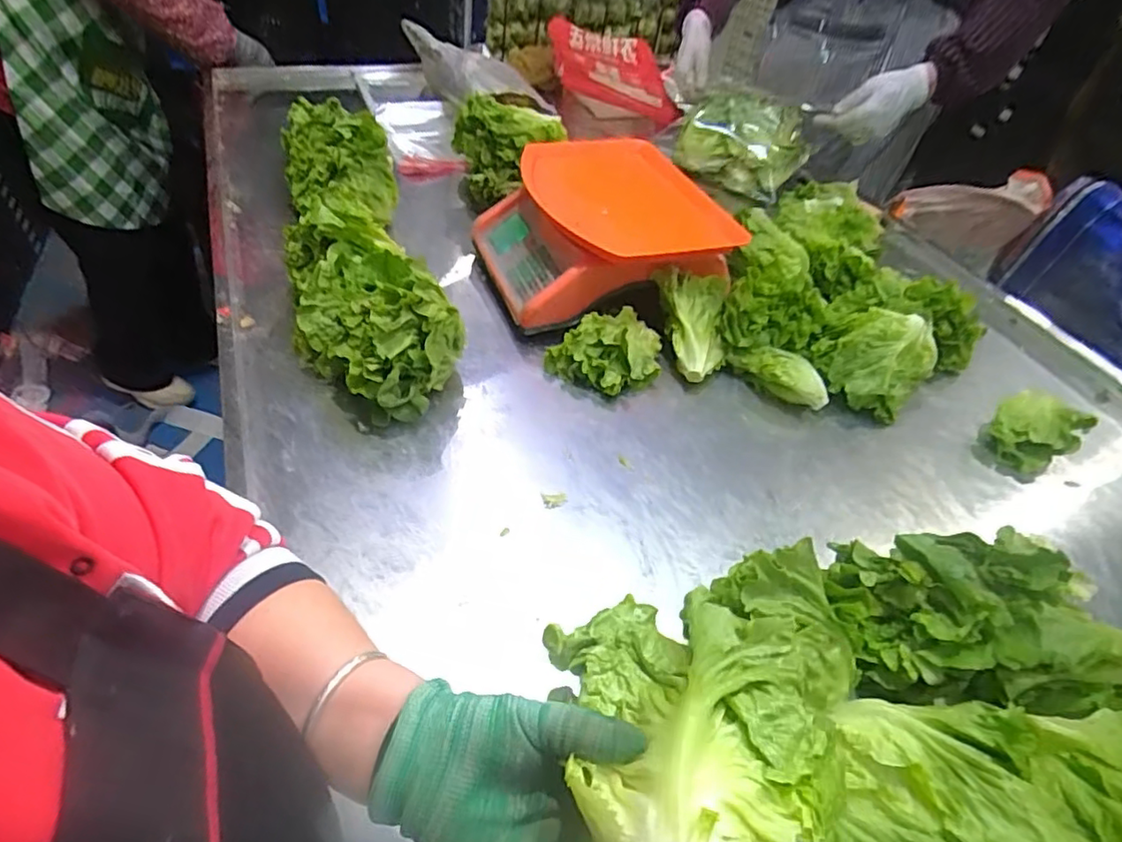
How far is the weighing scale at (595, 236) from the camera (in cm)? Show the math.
Opposite edges: (494, 288), (729, 212)
Actual span ≈ 33.2 cm
Span in pixels = √((729 − 494)² + (288 − 212)²) = 247 px
Focal length ≈ 610 px
Distance = focal length × actual span / span in pixels = 610 × 33.2 / 247 = 82.0 cm
